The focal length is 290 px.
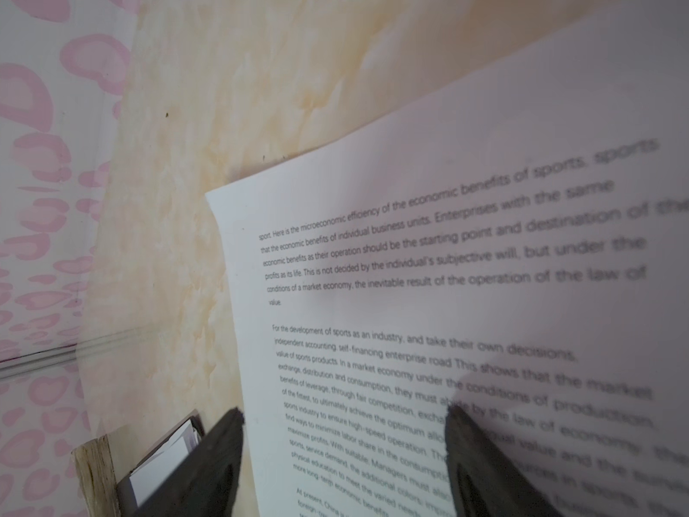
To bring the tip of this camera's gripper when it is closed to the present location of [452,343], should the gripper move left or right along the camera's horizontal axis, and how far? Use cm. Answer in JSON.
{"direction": "right", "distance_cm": 3.7}

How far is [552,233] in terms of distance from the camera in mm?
75

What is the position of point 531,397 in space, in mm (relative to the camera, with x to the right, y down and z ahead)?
(52, 36, 81)

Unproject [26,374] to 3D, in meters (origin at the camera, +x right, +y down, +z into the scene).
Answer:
(-0.780, 0.266, 0.702)

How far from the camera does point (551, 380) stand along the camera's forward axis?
0.078m

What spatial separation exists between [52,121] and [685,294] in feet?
1.607

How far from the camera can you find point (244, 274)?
0.172 metres

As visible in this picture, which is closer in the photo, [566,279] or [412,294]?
[566,279]

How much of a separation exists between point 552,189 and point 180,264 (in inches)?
9.66

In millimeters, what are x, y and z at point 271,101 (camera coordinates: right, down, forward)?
(-36, -72, 143)

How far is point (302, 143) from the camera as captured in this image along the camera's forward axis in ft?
0.428

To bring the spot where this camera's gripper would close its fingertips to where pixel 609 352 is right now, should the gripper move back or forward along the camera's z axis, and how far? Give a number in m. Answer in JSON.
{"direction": "back", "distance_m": 0.024}

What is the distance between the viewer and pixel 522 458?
0.276 feet

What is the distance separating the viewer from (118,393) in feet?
1.426

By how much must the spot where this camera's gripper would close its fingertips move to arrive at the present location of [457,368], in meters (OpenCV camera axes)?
(0.038, -0.017, 0.000)

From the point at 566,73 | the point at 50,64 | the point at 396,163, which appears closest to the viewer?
the point at 566,73

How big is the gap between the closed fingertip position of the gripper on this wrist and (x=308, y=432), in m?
0.063

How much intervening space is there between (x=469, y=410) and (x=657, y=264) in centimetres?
6.1

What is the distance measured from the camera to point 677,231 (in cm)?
6.1

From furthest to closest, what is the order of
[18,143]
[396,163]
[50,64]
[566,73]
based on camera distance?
[18,143] → [50,64] → [396,163] → [566,73]

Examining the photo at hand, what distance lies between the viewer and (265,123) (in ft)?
0.481

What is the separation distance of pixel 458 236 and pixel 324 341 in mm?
75

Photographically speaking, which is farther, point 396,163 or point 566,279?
point 396,163

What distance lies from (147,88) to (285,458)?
290 mm

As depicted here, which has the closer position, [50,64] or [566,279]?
[566,279]

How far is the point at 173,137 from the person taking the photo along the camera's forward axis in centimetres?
22.0
